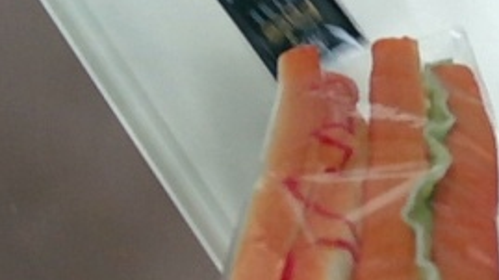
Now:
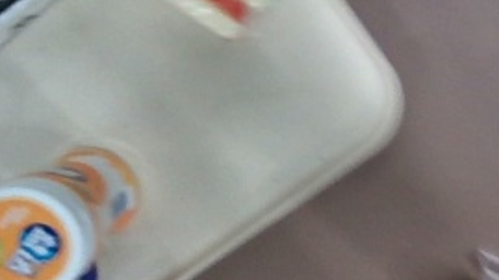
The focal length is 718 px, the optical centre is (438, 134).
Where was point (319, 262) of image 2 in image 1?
out of view
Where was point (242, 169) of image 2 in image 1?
out of view
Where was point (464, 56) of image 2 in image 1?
out of view
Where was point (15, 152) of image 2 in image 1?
hidden
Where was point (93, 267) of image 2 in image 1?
out of view
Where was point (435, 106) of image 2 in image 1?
out of view
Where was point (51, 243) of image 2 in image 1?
out of view
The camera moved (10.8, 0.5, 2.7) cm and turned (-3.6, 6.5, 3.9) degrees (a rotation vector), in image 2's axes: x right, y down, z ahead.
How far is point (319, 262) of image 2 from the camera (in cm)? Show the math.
In image 1: out of view, so can't triangulate
Estimated depth ≈ 41.9 cm
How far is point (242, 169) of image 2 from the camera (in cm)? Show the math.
In image 1: out of view, so can't triangulate
Estimated depth ≈ 40.1 cm
